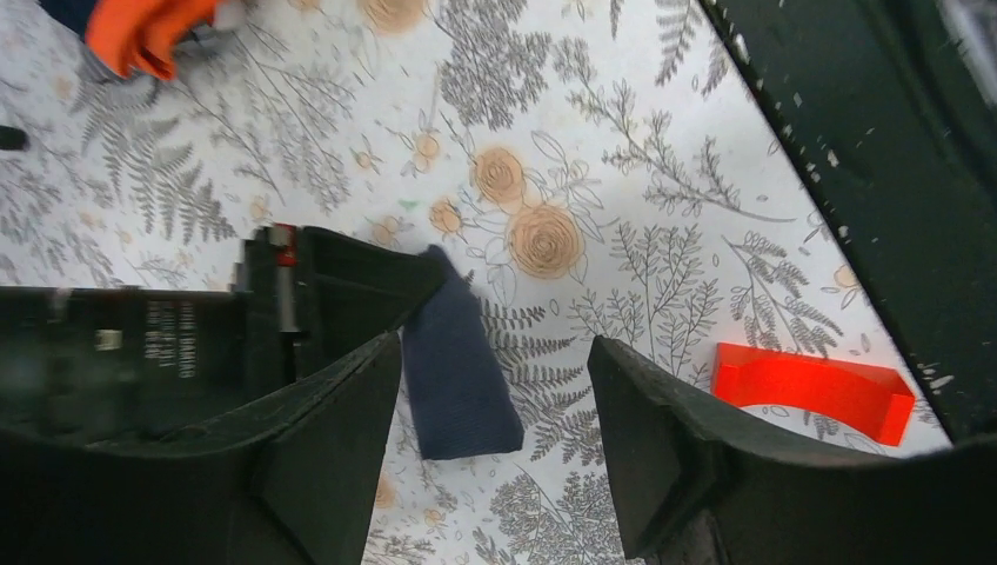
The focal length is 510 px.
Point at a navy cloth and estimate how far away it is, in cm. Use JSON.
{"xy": [466, 418], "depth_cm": 25.0}
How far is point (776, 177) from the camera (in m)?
0.216
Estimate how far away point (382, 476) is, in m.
0.368
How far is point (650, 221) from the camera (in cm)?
24.1
